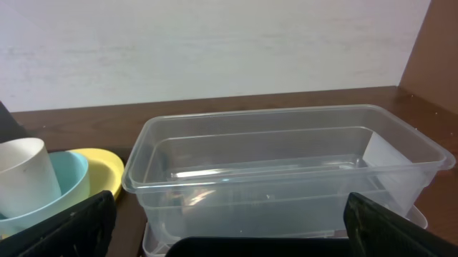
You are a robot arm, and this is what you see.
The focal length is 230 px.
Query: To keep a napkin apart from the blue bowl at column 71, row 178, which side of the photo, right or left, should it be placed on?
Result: right
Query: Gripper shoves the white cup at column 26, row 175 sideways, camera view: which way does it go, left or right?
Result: left
